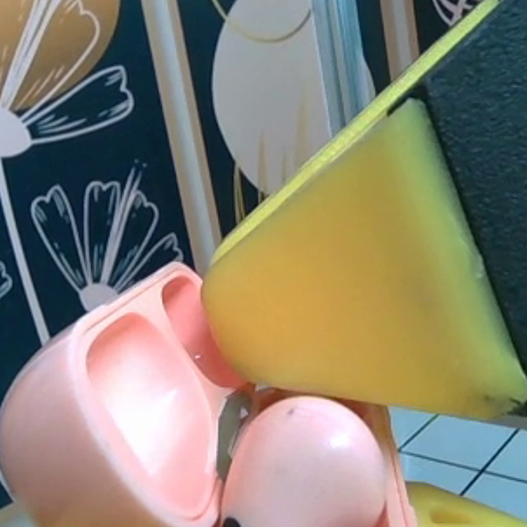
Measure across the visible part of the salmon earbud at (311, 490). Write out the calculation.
True span ≈ 1.5 cm
Edges: (224, 490), (384, 490)
Apparent span = 384 − 224 = 160 px
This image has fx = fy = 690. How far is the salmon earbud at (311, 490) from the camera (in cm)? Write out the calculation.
Distance from the camera = focal length × true span / apparent span = 690 × 1.5 / 160 = 6.5 cm
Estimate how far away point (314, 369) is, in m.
0.081
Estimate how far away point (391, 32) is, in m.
0.812
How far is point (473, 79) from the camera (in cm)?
6.4
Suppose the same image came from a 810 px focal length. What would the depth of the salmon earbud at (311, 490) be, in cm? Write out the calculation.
Distance from the camera = focal length × true span / apparent span = 810 × 1.5 / 160 = 7.6 cm
